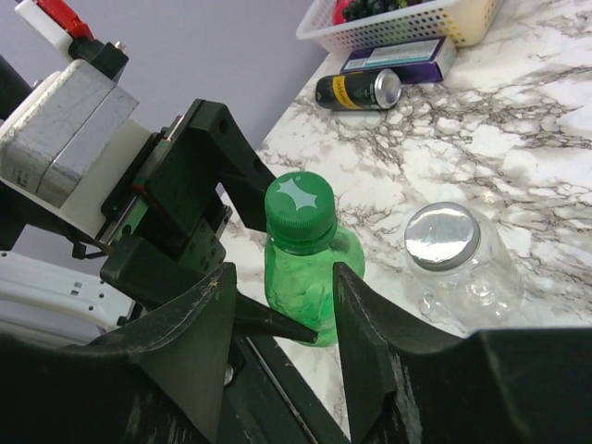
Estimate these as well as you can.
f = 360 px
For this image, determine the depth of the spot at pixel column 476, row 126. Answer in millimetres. The spot at pixel column 476, row 126 sits about 446 mm away.
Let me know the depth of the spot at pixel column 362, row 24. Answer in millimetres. Around 528 mm.
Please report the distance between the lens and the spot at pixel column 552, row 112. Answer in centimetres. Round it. Approximately 39 cm.
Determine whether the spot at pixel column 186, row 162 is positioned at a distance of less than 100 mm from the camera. no
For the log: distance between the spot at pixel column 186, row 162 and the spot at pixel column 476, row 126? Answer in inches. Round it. I'd say 15 in.
